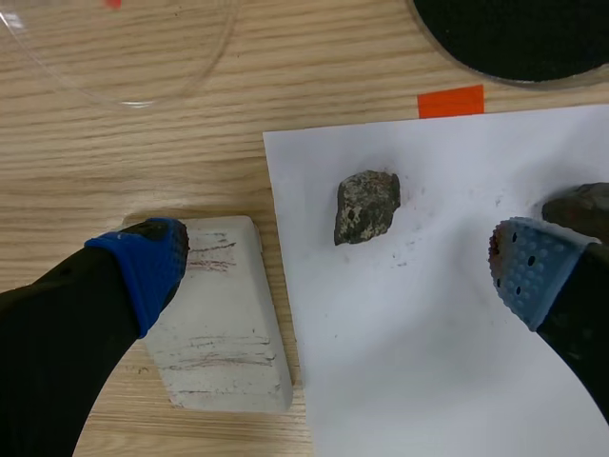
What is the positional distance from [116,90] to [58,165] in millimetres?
44

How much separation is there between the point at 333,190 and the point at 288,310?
61 millimetres

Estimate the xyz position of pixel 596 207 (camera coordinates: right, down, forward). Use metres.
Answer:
(0.086, -0.008, 0.111)

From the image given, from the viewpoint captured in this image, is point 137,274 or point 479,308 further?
point 479,308

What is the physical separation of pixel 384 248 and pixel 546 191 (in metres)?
0.06

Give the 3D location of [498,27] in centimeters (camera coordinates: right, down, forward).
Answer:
(5.4, -6.0, 10.6)

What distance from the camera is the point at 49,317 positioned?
6.5cm

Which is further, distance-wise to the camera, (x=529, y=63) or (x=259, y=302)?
(x=259, y=302)

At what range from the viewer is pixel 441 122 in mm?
123

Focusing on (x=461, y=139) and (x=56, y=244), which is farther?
(x=56, y=244)

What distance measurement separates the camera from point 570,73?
10.9 centimetres

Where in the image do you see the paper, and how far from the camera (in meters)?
[428,362], 0.169 meters

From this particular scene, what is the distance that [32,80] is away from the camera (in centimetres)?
13.7

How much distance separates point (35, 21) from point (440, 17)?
13.4cm

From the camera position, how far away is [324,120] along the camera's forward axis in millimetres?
128

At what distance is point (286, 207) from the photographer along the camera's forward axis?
0.14 metres

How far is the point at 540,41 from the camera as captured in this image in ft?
0.35

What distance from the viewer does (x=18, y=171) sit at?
0.513 ft
